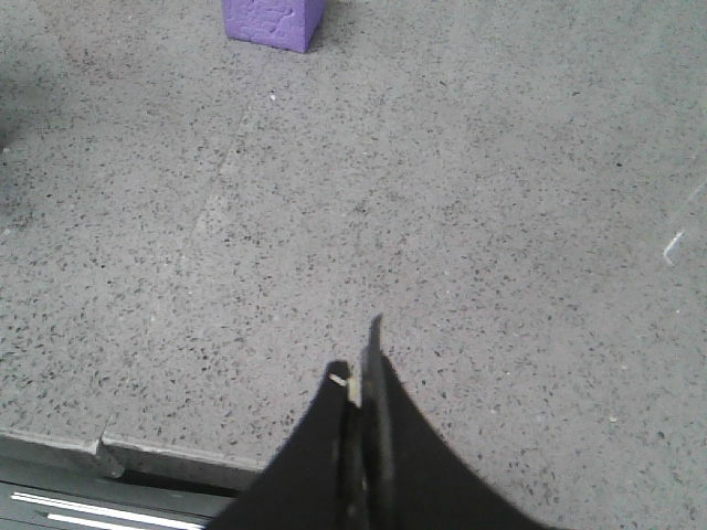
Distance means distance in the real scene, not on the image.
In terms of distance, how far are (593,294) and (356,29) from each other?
0.26 m

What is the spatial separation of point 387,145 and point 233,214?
107mm

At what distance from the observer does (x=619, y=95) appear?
39.0 centimetres

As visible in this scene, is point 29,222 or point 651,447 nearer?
point 651,447

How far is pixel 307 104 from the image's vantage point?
358mm

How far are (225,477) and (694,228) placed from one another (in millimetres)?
286

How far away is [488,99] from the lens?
1.232 ft

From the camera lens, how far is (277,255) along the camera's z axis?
282 mm

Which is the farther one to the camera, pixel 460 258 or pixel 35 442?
pixel 460 258

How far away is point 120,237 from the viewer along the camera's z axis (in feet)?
0.93

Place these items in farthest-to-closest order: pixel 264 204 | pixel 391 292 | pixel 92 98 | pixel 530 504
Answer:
pixel 92 98 > pixel 264 204 > pixel 391 292 > pixel 530 504

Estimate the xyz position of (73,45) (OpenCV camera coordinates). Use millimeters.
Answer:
(-190, -142, 377)

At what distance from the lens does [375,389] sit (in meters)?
0.10

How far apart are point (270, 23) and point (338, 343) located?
0.24m

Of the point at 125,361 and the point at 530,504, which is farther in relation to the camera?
the point at 125,361

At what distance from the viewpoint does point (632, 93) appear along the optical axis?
1.285 ft

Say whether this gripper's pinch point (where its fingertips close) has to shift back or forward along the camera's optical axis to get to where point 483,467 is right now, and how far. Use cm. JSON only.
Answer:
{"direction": "forward", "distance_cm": 10.9}

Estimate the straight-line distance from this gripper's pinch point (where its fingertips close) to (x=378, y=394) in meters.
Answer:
0.02

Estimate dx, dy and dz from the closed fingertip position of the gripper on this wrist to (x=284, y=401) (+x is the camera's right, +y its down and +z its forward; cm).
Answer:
(-3.1, 3.3, 12.0)

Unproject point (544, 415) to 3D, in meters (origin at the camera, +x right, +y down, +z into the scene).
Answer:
(0.085, 0.072, 0.241)

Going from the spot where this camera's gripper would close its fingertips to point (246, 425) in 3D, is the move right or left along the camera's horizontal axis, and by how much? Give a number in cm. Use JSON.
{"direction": "left", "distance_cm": 4.6}

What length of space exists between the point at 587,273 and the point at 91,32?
36.3cm

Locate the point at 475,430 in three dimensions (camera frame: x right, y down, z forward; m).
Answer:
(0.054, 0.076, 0.235)

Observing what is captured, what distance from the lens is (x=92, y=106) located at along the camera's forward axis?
1.117 ft

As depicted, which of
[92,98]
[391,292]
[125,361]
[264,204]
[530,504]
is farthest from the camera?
[92,98]

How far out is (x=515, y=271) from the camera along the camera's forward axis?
28.8cm

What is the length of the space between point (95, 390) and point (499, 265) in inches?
7.97
